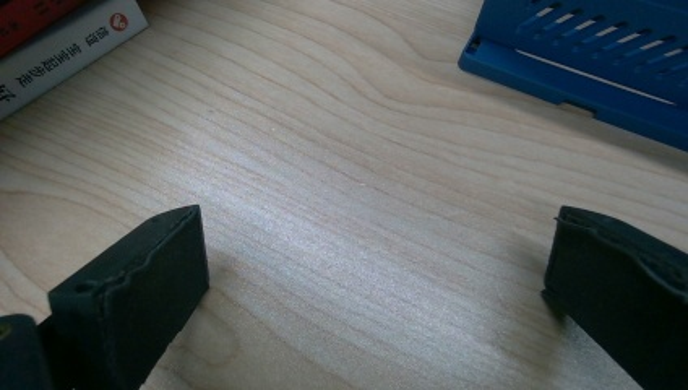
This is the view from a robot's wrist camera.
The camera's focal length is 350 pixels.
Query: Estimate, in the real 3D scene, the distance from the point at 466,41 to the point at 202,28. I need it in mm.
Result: About 107 millimetres
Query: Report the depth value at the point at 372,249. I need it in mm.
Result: About 101 millimetres
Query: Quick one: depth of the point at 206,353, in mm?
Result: About 89 millimetres
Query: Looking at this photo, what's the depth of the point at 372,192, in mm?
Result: About 109 millimetres
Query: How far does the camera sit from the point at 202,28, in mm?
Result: About 143 millimetres
